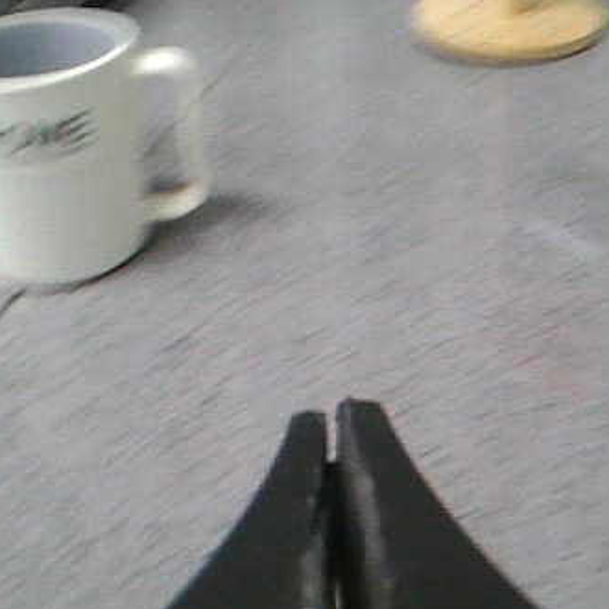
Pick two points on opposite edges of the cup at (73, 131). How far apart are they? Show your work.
Physical size ~ 11.9 cm
Edges: (36, 12), (115, 265)
Size in pixels = sqrt((115 - 36)**2 + (265 - 12)**2) = 265 px
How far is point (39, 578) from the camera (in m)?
0.272
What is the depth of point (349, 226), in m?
0.430
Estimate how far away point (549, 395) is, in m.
0.327
